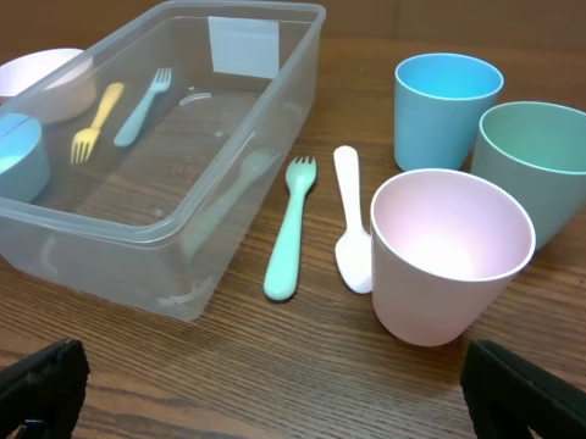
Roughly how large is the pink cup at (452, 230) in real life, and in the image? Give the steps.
Actual size ≈ 9.2 cm
Edge pixels: (452, 170), (454, 337)
Size in pixels = √((454 - 452)² + (337 - 170)²) = 167 px
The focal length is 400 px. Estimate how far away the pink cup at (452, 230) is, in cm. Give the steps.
Distance = focal length · actual size / size in pixels = 400 · 9.2 / 167 = 22.0 cm
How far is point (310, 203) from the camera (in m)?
0.331
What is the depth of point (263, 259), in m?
0.293
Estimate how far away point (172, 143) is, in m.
0.409
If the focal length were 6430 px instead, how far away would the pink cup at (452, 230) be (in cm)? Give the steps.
Distance = focal length · actual size / size in pixels = 6430 · 9.2 / 167 = 354.2 cm
